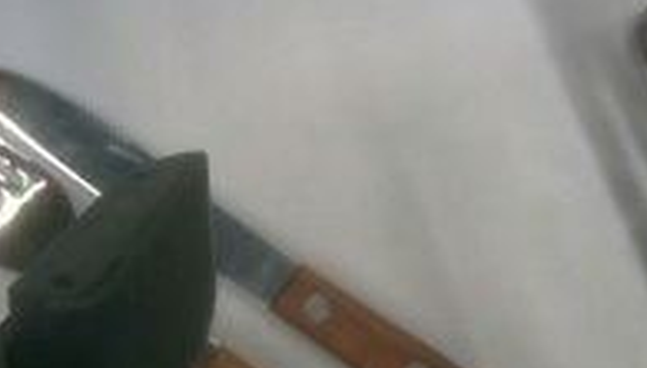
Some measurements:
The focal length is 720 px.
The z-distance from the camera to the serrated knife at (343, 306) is 16.7 centimeters.
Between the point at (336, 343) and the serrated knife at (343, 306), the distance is 0.8 centimeters.
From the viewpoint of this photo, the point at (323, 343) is 16.8 centimeters away.
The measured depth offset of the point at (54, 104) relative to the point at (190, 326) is 10.4 centimeters.
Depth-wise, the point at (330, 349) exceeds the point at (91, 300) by 10.3 centimeters.
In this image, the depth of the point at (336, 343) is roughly 16.7 centimeters.
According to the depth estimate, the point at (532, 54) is 19.0 centimeters from the camera.
